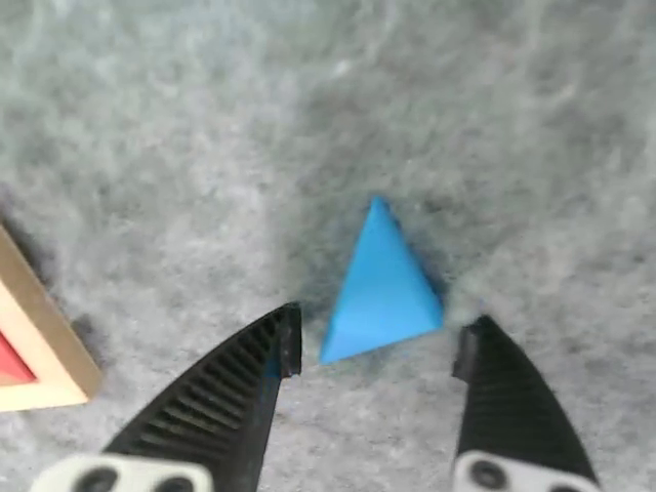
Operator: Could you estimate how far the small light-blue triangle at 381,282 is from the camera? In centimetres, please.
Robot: 10.5 cm
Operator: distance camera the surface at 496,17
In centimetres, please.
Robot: 7.9 cm
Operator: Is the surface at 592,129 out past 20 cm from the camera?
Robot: no
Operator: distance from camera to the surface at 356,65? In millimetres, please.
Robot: 85 mm
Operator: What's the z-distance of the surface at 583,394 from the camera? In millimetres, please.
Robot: 129 mm
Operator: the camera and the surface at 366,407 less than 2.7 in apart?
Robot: no
